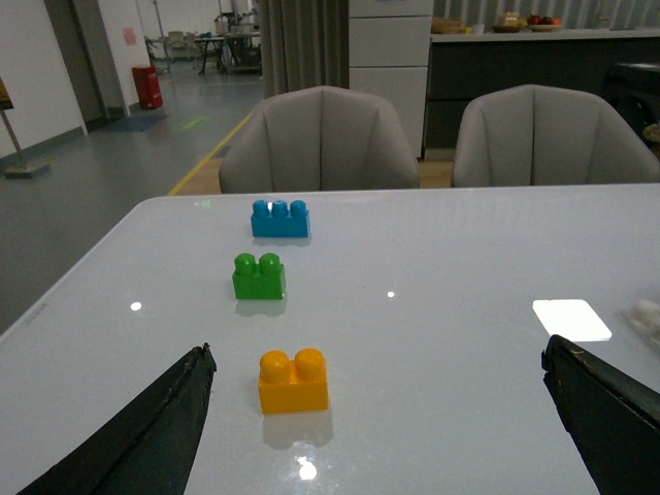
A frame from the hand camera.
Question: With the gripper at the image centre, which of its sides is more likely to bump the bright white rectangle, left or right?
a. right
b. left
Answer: a

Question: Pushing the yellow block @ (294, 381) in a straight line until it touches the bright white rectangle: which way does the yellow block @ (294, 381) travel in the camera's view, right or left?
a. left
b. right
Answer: b

